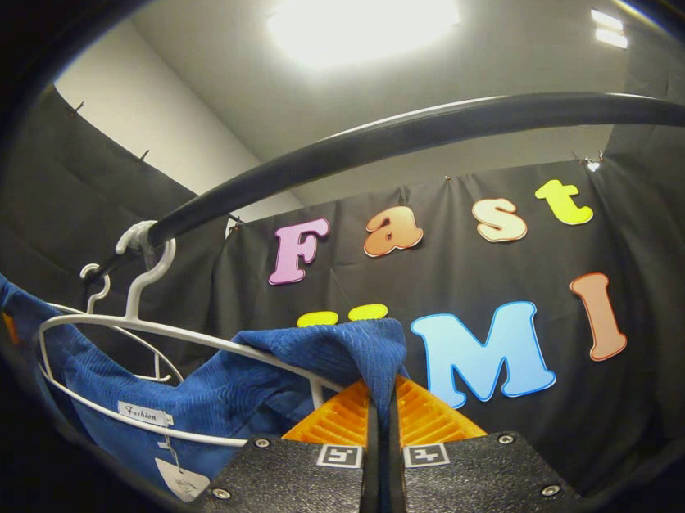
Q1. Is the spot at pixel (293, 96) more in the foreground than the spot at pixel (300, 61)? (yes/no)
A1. No.

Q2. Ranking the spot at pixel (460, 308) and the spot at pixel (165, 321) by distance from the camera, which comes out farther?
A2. The spot at pixel (165, 321).

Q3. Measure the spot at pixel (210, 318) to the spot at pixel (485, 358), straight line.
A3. 40.0 in.

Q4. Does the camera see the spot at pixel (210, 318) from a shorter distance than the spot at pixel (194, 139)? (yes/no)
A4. Yes.

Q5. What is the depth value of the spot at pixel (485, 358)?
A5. 21.2 in.

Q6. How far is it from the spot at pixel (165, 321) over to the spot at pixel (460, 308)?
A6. 41.4 in.

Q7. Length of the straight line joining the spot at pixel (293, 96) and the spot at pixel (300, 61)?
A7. 15.7 in.

